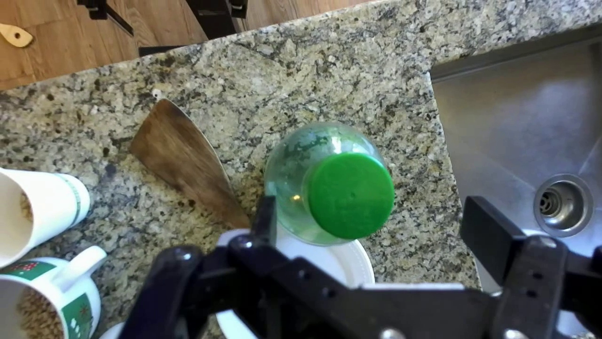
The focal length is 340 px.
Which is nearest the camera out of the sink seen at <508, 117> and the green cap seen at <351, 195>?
the green cap

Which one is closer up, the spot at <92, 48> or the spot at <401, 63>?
the spot at <401, 63>

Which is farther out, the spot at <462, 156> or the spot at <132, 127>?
the spot at <462, 156>

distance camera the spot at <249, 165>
41 centimeters

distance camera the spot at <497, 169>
61 centimeters

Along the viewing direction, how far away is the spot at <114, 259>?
40 centimeters

